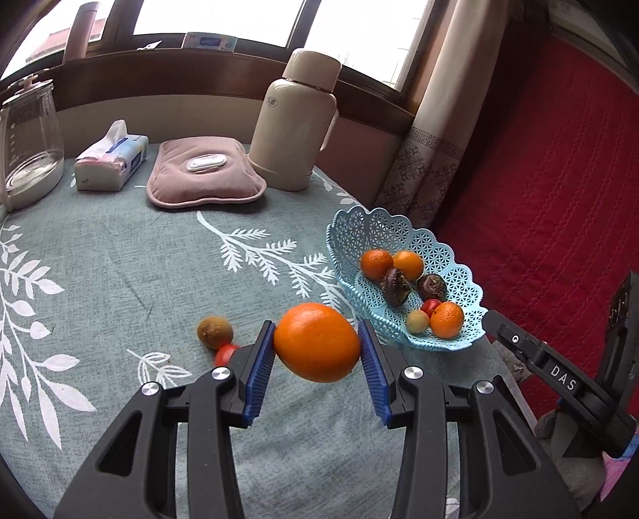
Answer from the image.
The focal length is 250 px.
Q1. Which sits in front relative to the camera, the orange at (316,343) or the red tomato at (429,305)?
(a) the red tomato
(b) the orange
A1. (b) the orange

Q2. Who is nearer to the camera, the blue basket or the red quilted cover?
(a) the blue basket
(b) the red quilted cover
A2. (a) the blue basket

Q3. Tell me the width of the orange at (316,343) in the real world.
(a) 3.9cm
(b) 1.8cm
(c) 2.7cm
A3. (a) 3.9cm

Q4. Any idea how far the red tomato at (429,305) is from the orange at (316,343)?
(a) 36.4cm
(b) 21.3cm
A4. (b) 21.3cm

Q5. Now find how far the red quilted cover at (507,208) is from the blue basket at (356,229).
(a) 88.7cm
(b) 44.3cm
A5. (a) 88.7cm

